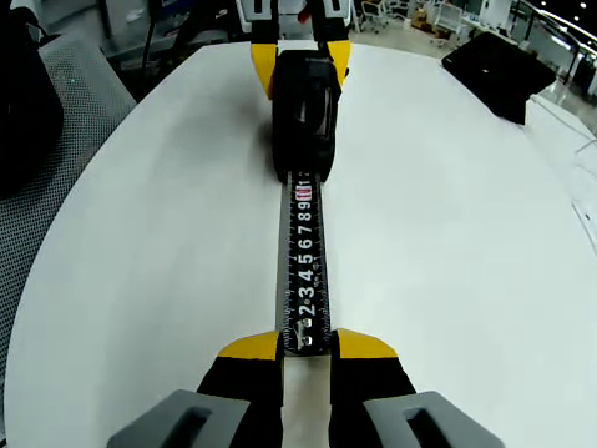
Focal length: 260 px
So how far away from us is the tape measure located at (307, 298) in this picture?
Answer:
Approximately 12.9 cm.
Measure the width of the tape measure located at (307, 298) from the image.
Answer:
Approximately 2.3 cm.
